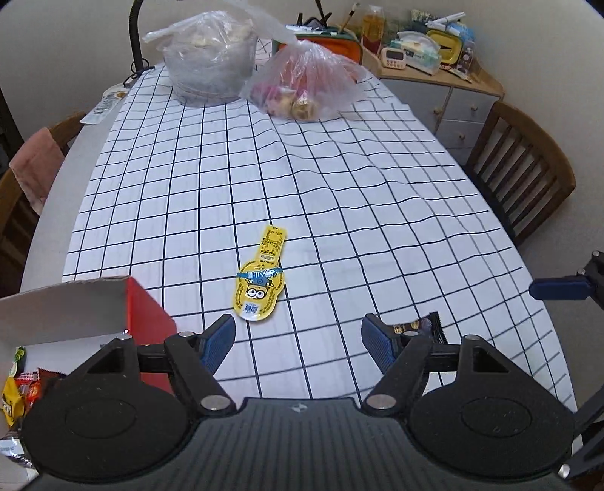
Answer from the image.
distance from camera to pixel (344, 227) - 0.357m
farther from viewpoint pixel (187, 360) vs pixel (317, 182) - pixel (317, 182)
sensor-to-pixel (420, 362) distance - 0.076m
